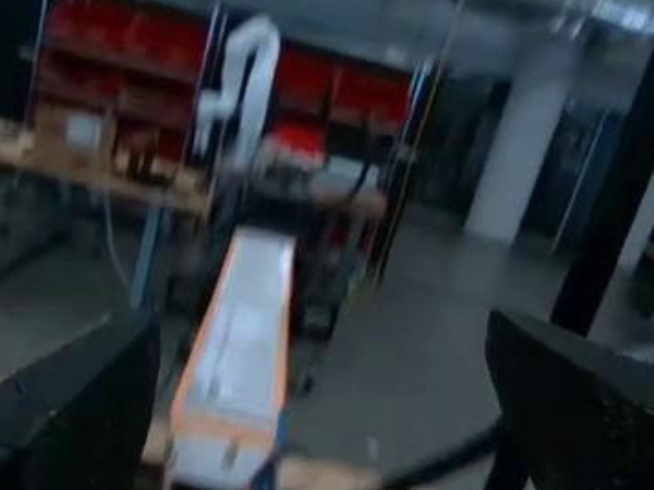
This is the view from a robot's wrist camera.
How far does the camera sit from the spot at pixel x=419, y=225?
A: 6.02 m B: 3.29 m
A
From the camera, how far is the spot at pixel x=168, y=185?
A: 1.31 m B: 2.83 m
B
If I drew a straight line from the spot at pixel x=397, y=115 to the spot at pixel x=245, y=41, how long would it be?
A: 1.36 m B: 3.65 m C: 6.00 m D: 2.23 m
D
1 m: is the spot at pixel x=37, y=290 farther than that from the camera?
A: No B: Yes
B
What's the distance to the spot at pixel x=397, y=115 from the camera position?
A: 4.69 m B: 1.81 m C: 1.12 m D: 2.91 m
A
Give me the range from the camera to the spot at pixel x=245, y=41.
A: 2.65 m B: 8.95 m C: 4.87 m
A
Could you estimate how far the spot at pixel x=216, y=468 is from the camera?
A: 0.63 m B: 0.29 m
B
